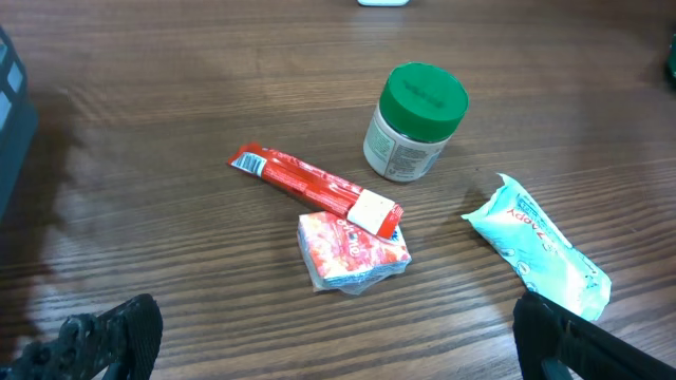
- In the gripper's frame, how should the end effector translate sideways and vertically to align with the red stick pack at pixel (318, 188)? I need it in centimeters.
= left 1.5 and down 4.2
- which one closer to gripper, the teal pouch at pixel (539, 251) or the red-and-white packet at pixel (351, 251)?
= red-and-white packet
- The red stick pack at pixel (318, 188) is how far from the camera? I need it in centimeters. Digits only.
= 26.2
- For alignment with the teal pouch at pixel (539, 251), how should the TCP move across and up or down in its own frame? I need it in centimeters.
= right 15.9 and down 9.0
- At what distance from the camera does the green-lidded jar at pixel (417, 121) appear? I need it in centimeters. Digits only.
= 25.1
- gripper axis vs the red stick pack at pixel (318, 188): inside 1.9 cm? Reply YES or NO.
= NO
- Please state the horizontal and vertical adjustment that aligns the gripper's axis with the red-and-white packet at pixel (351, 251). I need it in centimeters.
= right 0.9 and down 7.2
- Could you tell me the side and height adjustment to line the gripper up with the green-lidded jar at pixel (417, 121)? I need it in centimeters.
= right 5.8 and up 0.7
